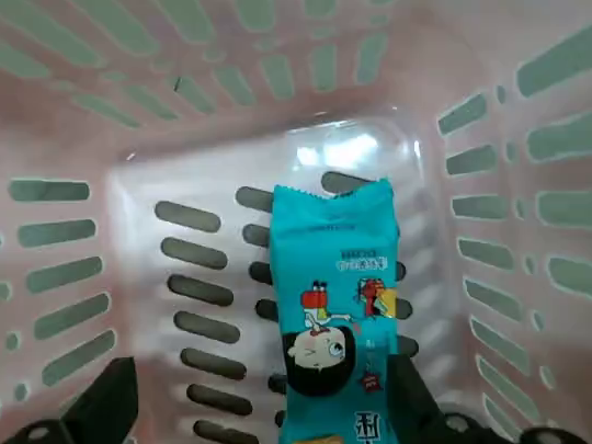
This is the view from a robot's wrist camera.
Depth reading at point (x=144, y=19)?
(A) 1.3 cm
(B) 10.0 cm
(C) 5.1 cm
(D) 2.6 cm
Answer:
B
Roughly how much farther back than point (x=542, y=356) is point (x=91, y=285)?
(A) 5.3 cm
(B) 2.9 cm
Answer:
A
Distance of the teal snack pack seen at (x=336, y=317) from the lens?
(A) 57.3 cm
(B) 106.0 cm
(C) 30.9 cm
(D) 16.7 cm
Answer:
D
What distance is point (x=332, y=38) from the camera at?
(A) 6.0 cm
(B) 58.5 cm
(C) 27.4 cm
(D) 12.9 cm
Answer:
D
So is point (x=225, y=105) further from the camera than 40 cm, would you say?
(A) No
(B) Yes
Answer:
A
Would you say point (x=456, y=91) or point (x=450, y=190) is farther from the camera?
(A) point (x=456, y=91)
(B) point (x=450, y=190)
Answer:
B
Measure how far point (x=450, y=190) and the teal snack pack seen at (x=336, y=317) are from each other.
(A) 7.1 cm
(B) 3.9 cm
Answer:
A
